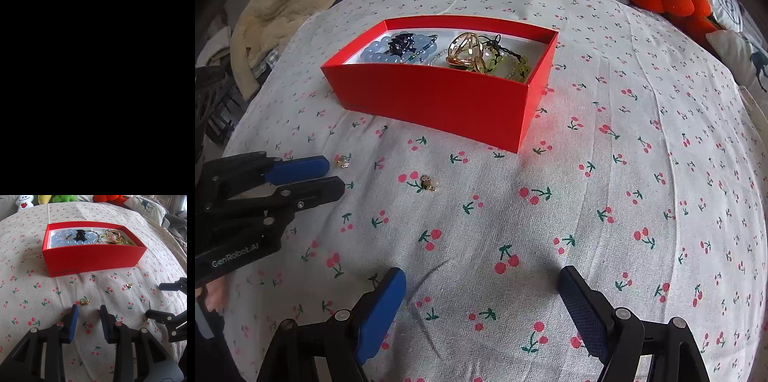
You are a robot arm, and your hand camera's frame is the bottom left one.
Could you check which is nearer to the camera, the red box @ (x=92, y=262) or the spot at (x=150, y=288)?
red box @ (x=92, y=262)

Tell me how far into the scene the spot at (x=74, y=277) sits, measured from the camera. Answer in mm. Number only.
140

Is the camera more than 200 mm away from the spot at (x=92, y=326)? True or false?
false

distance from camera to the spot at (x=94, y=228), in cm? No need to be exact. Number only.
16

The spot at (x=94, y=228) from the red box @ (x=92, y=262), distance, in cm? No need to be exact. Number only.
9

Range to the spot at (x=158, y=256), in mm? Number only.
236

